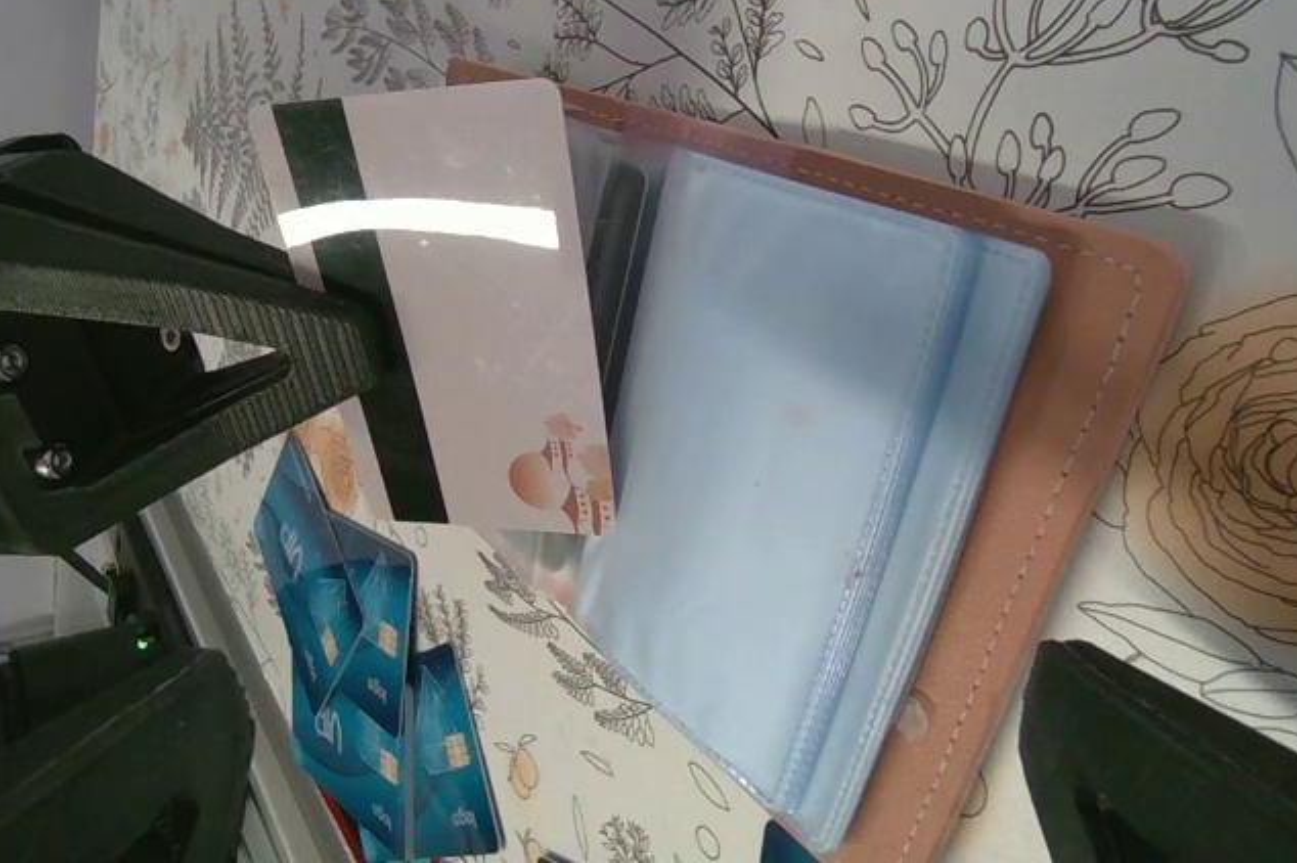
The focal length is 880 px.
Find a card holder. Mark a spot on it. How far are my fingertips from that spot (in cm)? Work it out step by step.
Where the fingertips would meet: pixel (643, 692), depth ≈ 9.5 cm
Card holder: pixel (835, 320), depth ≈ 12.7 cm
Ahead = object depth - fingertip depth = 12.7 - 9.5 = 3.2 cm
Right of the fingertips ≈ 2.8 cm
Down from the fingertips ≈ -4.3 cm
Total distance = sqrt(ahead^2 + right^2 + down^2) = sqrt(3.2^2 + 2.8^2 + (-4.3)^2) = 6.0 cm
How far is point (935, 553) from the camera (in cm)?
11.7
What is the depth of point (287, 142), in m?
0.146
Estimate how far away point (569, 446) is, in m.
0.163
